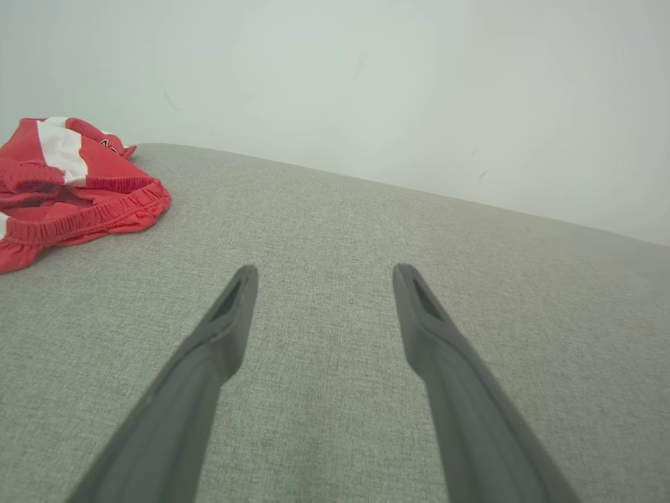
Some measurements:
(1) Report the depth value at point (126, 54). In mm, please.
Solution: 555 millimeters
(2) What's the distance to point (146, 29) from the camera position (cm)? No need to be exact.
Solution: 54 centimeters
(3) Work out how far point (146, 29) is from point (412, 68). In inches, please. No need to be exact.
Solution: 17 inches
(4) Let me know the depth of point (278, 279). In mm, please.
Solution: 254 millimeters
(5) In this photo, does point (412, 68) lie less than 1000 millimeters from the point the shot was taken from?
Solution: Yes
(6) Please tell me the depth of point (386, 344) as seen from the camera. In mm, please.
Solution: 224 millimeters
